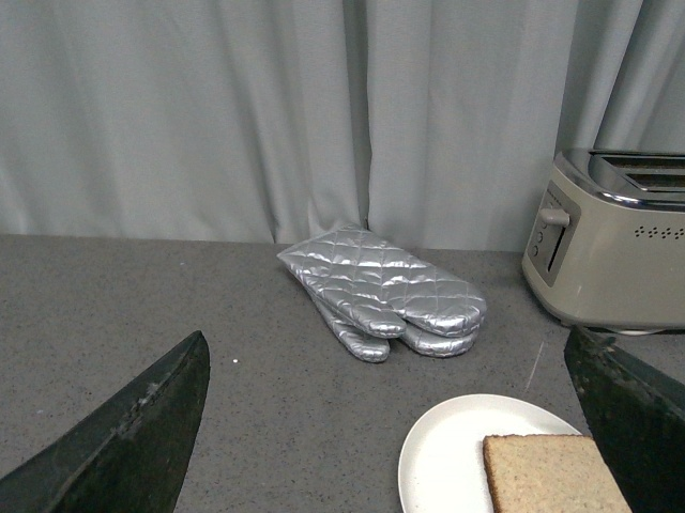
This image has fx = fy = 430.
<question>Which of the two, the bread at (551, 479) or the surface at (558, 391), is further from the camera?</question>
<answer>The surface at (558, 391).</answer>
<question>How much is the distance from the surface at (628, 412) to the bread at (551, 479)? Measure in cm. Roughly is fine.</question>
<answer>Approximately 34 centimetres.</answer>
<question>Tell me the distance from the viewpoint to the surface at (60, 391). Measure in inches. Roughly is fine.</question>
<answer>Approximately 17 inches.</answer>
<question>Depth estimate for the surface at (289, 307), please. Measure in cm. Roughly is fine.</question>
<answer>Approximately 56 centimetres.</answer>
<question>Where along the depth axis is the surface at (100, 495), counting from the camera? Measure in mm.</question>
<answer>Approximately 61 millimetres.</answer>
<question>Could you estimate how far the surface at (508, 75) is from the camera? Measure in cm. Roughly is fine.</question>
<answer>Approximately 54 centimetres.</answer>
